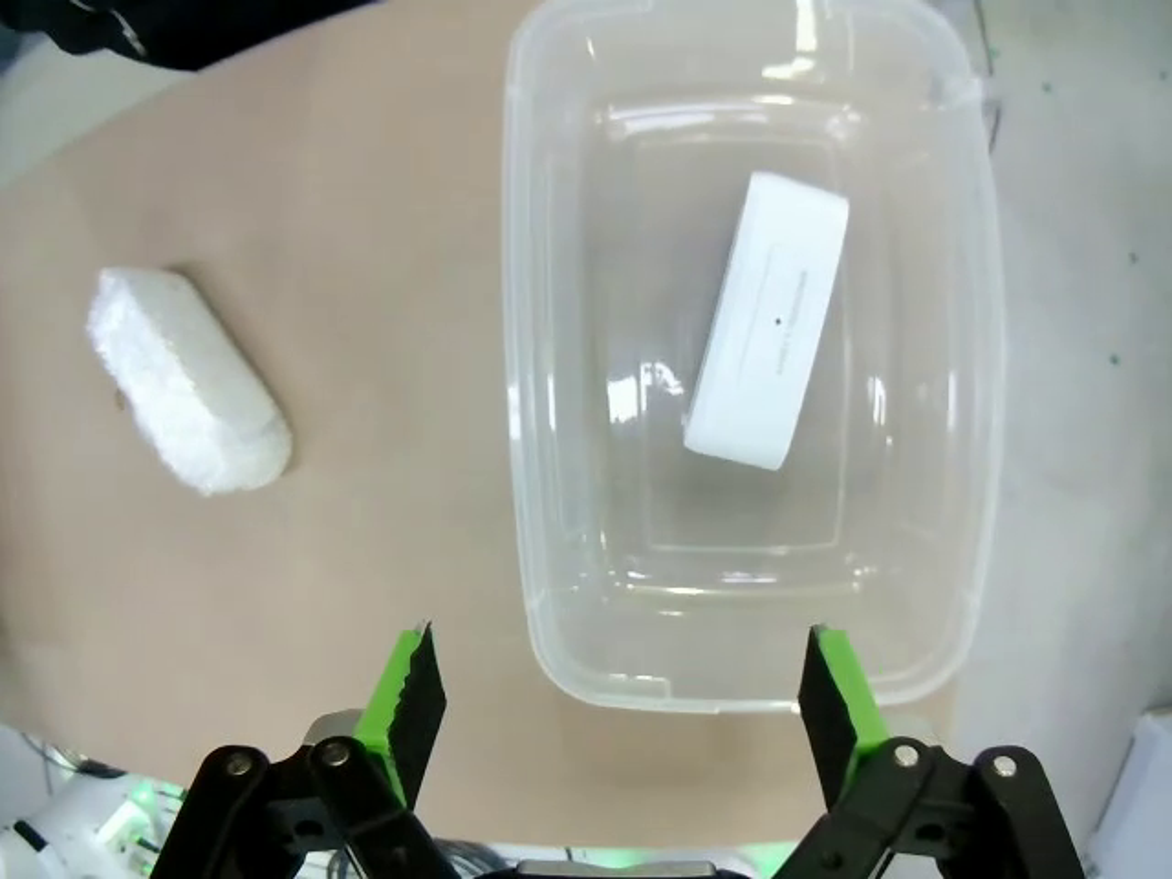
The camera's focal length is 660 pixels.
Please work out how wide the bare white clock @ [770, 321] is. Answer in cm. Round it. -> approx. 5 cm
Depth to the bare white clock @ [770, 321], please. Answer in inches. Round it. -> approx. 11 in
